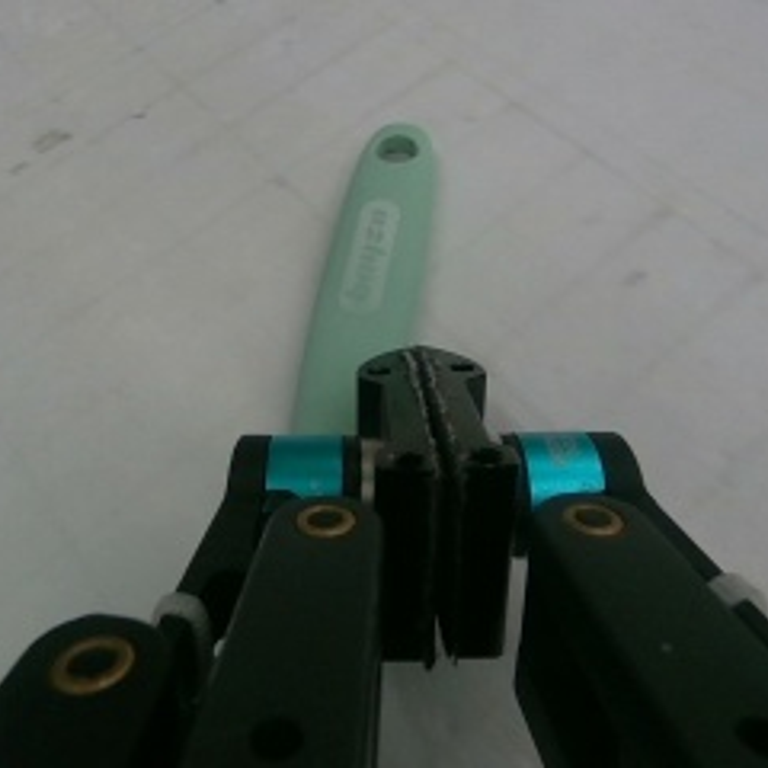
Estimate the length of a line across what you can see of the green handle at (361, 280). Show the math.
Real size: about 1.7 cm
Opposite edges: (325, 273), (419, 292)
Apparent size = sqrt((419 - 325)^2 + (292 - 273)^2) = 96 px
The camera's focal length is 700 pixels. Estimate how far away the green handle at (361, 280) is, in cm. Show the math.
Depth = focal length * real size / apparent size = 700 * 1.7 / 96 = 12.4 cm
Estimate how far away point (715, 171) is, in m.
0.131
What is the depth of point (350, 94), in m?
0.151
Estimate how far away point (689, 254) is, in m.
0.123
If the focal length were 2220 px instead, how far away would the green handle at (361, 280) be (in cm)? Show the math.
Depth = focal length * real size / apparent size = 2220 * 1.7 / 96 = 39.3 cm
